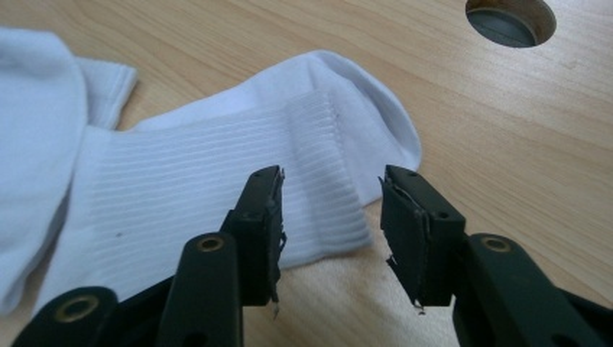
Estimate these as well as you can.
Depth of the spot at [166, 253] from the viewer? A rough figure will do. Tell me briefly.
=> Maybe 106 millimetres.
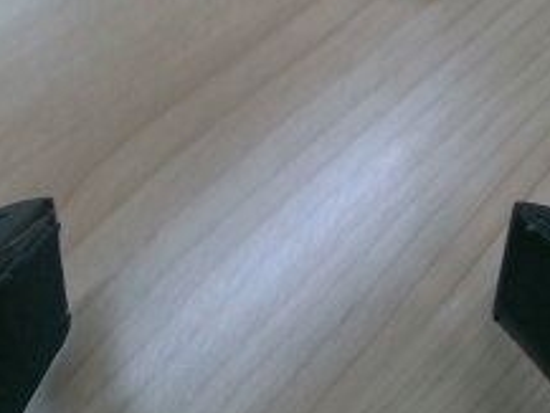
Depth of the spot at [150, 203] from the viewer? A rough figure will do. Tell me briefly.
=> Maybe 123 millimetres.
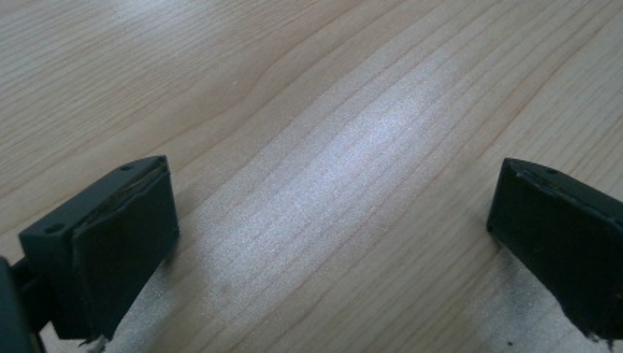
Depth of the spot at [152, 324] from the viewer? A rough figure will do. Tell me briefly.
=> Maybe 88 millimetres.
